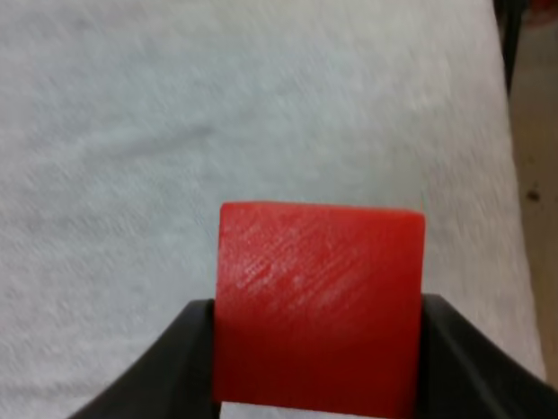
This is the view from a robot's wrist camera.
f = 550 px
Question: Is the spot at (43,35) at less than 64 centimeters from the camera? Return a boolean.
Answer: true

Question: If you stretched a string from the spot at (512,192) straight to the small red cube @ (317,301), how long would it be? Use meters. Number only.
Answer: 0.299

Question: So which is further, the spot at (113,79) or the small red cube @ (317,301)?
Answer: spot at (113,79)

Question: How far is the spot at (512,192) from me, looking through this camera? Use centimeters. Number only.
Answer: 37.2

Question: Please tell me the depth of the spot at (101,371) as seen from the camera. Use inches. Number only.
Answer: 14.1

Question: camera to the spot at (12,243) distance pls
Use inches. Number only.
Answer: 14.8

